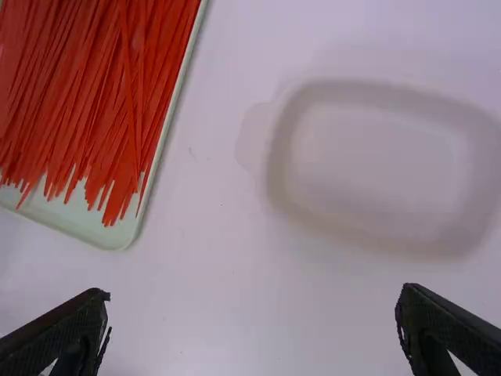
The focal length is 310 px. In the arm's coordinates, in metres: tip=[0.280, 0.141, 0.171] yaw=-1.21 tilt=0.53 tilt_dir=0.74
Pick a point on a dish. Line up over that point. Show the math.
Dish: at (274, 157)
Spot straight below the gripper: (300, 235)
Offset right in the image ~ -0.024 m
Offset up in the image ~ 0.076 m
Image right, in the arm's axes = (cos(yaw), sin(yaw)) = (cos(-1.21), sin(-1.21)) = (0.353, -0.936)
Image up, in the arm's axes = (-sin(yaw), cos(yaw)) = (0.936, 0.353)
Move = offset right * image right + offset up * image up = -0.024 * (0.353, -0.936) + 0.076 * (0.936, 0.353) = (0.063, 0.049) m
Goal = tip + move = (0.280, 0.141) + (0.063, 0.049) = (0.343, 0.190) m
Length of the move = sqrt(0.063**2 + 0.049**2) = 0.080 m
Lined up already (within 0.02 m)? 0.080 >= 0.02, so no
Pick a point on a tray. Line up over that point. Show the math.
Tray: at (117, 235)
Spot straight below the gripper: (300, 235)
Offset right in the image ~ -0.199 m
Offset up in the image ~ -0.002 m
Image right, in the arm's axes = (cos(yaw), sin(yaw)) = (cos(-1.21), sin(-1.21)) = (0.353, -0.936)
Image up, in the arm's axes = (-sin(yaw), cos(yaw)) = (0.936, 0.353)
Move = offset right * image right + offset up * image up = -0.199 * (0.353, -0.936) + (-0.002) * (0.936, 0.353) = (-0.072, 0.186) m
Goal = tip + move = (0.280, 0.141) + (-0.072, 0.186) = (0.208, 0.327) m
Length of the move = sqrt((-0.072)**2 + 0.186**2) = 0.199 m
Lined up already (within 0.02 m)? 0.199 >= 0.02, so no
